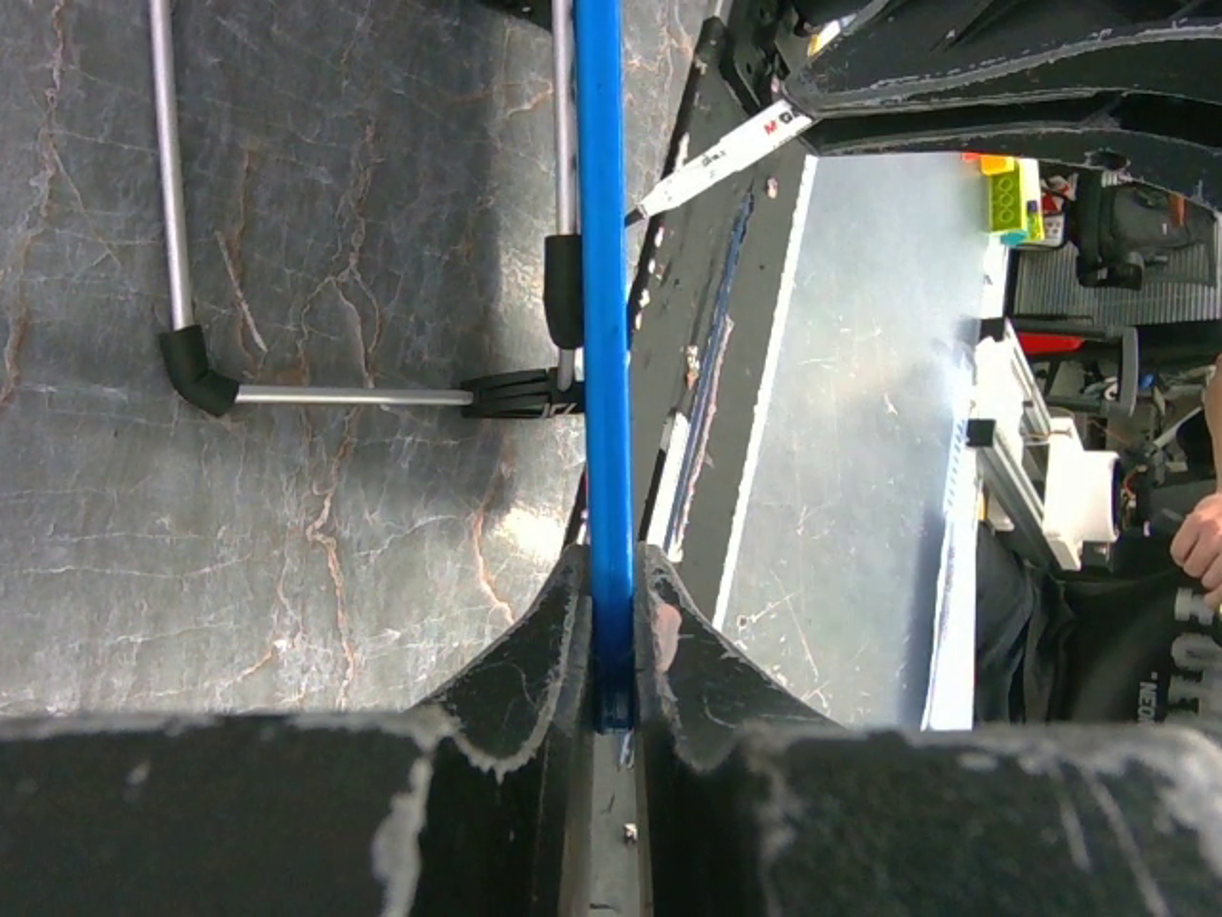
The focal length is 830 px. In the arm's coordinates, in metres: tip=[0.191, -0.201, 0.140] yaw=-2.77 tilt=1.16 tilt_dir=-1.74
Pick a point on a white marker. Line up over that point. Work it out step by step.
White marker: pixel (781, 123)
Going straight down, the gripper lands at: (252, 535)
Gap right in the image ≈ 0.081 m
Gap up in the image ≈ 0.110 m
Image right, in the arm's axes = (cos(yaw), sin(yaw)) = (cos(-2.77), sin(-2.77)) = (-0.932, -0.363)
Image up, in the arm's axes = (-sin(yaw), cos(yaw)) = (0.363, -0.932)
Move = gap right × image right + gap up × image up = 0.081 × (-0.932, -0.363) + 0.110 × (0.363, -0.932) = (-0.036, -0.132) m
New position = tip + move = (0.191, -0.201) + (-0.036, -0.132) = (0.155, -0.333) m
Distance to move = √((-0.036)² + (-0.132)²) = 0.137 m
Lined up already (within 0.02 m)? 0.137 ≥ 0.02, so no
